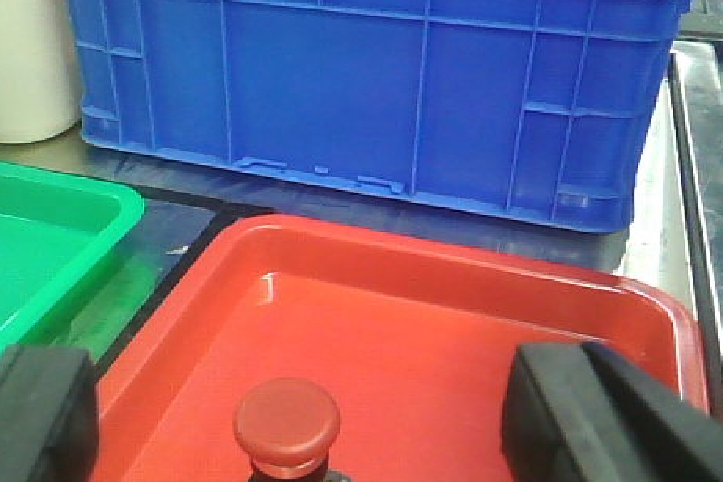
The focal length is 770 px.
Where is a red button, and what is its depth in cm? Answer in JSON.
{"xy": [287, 418], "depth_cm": 27.3}
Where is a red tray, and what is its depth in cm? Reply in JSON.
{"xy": [406, 327], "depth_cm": 42.6}
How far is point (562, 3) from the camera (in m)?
0.441
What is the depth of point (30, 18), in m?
0.570
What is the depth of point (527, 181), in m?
0.504
